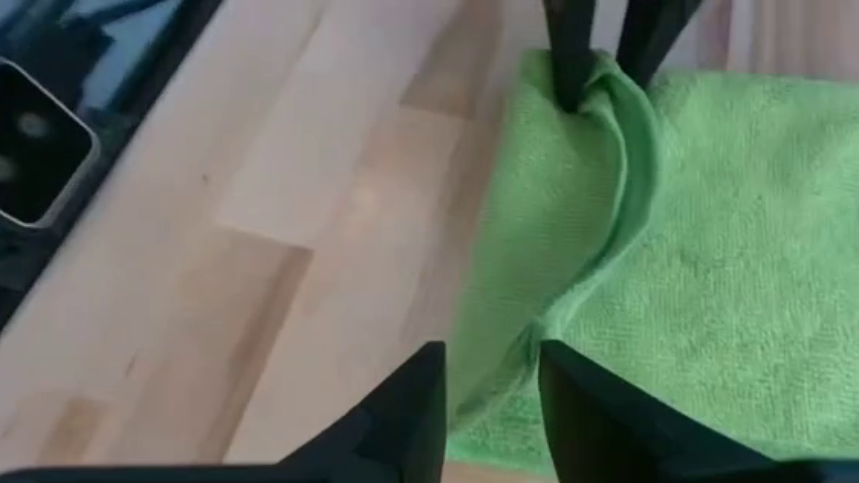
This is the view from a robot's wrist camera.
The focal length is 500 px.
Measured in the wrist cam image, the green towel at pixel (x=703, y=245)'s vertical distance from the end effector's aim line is 0.008 meters up.
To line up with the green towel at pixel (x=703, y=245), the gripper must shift right.
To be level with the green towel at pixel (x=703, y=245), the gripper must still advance 0.061 meters.
